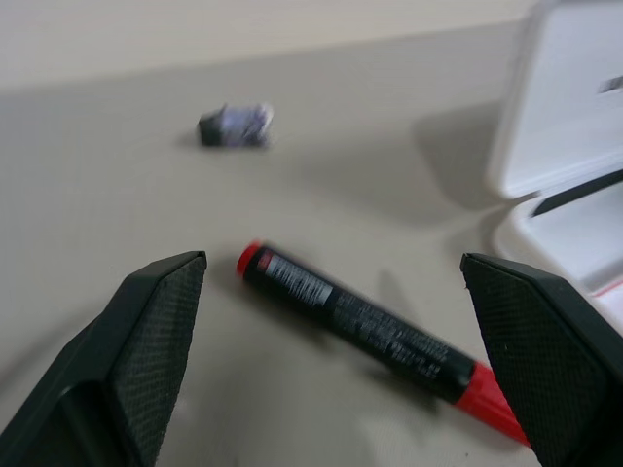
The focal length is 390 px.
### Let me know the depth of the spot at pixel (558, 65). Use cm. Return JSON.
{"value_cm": 16.0}

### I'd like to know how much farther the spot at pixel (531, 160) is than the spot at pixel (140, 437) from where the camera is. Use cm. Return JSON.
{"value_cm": 11.6}

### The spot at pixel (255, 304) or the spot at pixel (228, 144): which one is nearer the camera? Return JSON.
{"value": "spot at pixel (255, 304)"}

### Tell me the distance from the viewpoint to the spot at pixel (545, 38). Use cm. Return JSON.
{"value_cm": 15.0}

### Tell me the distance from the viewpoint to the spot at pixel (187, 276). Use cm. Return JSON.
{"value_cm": 8.9}

